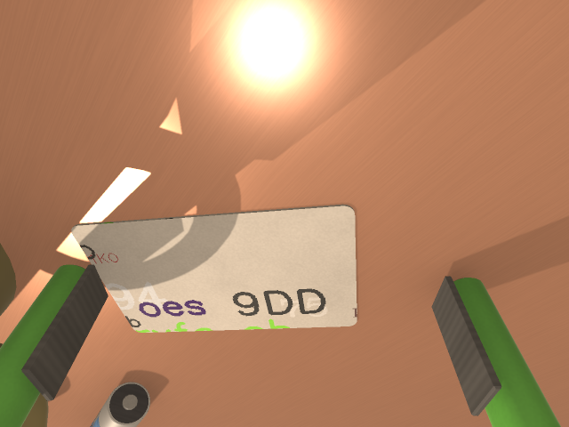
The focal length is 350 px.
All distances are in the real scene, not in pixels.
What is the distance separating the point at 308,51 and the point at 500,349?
0.08 metres

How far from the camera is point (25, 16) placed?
0.239ft

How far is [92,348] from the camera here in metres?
0.15

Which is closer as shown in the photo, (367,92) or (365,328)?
(367,92)

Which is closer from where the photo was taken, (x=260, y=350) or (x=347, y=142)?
(x=347, y=142)

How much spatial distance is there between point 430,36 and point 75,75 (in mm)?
78

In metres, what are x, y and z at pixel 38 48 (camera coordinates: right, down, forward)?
(-0.054, -0.036, 0.077)

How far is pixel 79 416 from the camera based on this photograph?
0.624ft

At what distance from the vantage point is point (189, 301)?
12.4 cm

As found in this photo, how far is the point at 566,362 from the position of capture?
0.440 feet

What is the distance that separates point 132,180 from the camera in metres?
0.10

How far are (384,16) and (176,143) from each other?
55 mm

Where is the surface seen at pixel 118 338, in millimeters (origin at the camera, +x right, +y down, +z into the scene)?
(-67, 51, 143)

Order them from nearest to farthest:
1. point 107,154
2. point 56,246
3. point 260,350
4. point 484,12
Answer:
point 484,12 < point 107,154 < point 56,246 < point 260,350

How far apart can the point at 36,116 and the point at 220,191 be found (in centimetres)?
4.8

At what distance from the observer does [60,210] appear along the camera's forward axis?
104mm

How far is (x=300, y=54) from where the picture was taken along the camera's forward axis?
0.07 metres
